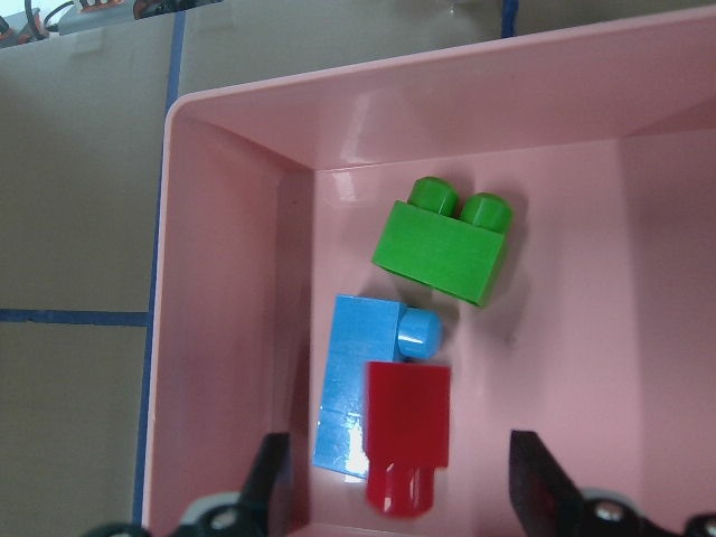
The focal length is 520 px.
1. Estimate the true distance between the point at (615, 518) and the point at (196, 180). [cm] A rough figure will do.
24 cm
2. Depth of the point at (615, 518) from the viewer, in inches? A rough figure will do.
4 in
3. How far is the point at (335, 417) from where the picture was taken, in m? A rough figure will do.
0.28 m
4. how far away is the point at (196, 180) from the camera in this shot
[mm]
280 mm
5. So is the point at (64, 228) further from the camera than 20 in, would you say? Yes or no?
no
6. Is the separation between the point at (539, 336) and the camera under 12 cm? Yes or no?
no
